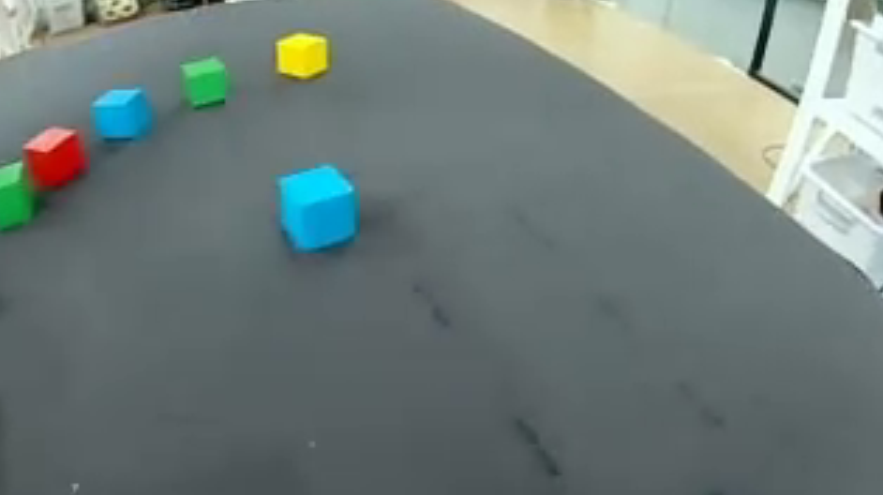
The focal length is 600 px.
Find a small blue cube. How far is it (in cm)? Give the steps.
Location: (321, 212)
Opposite edges: (317, 167), (317, 248)
Span in pixels = 248 - 167 = 81 px
True span ≈ 4.4 cm
Depth = focal length × true span / span in pixels = 600 × 4.4 / 81 = 32.6 cm
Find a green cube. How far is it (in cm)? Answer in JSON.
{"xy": [7, 195], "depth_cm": 31.8}
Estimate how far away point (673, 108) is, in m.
2.320
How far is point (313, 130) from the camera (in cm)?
41.2
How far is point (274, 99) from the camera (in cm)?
45.2
